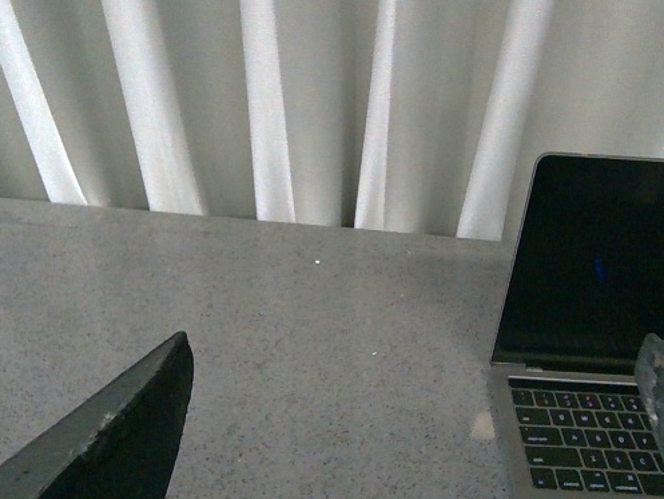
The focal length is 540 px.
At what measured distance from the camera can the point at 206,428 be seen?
1.388 ft

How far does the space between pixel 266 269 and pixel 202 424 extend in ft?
0.70

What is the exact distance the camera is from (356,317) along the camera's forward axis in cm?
53.8

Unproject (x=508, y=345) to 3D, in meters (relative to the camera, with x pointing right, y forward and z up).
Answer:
(0.156, 0.465, -0.085)

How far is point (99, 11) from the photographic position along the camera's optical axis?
59.8 centimetres

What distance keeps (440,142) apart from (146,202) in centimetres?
40.4

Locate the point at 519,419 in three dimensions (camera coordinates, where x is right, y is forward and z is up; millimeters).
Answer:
(152, 425, -137)

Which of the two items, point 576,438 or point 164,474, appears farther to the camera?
point 576,438

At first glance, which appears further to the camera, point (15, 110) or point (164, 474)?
point (15, 110)

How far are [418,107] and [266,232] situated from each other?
24.0 centimetres

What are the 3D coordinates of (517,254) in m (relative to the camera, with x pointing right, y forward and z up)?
(0.147, 0.413, -0.004)

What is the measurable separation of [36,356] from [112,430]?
0.48m

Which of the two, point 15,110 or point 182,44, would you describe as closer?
point 182,44

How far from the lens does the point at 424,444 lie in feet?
1.35

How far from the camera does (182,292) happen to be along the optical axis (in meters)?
0.57

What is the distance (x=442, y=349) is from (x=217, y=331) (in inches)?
8.51

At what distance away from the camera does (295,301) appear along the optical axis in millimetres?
558

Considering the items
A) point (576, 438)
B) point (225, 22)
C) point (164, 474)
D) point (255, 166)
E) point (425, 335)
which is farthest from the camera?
point (255, 166)

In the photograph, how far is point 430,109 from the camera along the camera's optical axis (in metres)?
0.59

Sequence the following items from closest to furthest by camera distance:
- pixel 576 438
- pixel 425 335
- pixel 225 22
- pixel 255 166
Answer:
pixel 576 438, pixel 425 335, pixel 225 22, pixel 255 166

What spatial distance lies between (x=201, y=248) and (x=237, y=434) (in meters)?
0.28

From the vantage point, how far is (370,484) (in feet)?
1.25

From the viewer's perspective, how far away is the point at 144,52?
57.8 centimetres
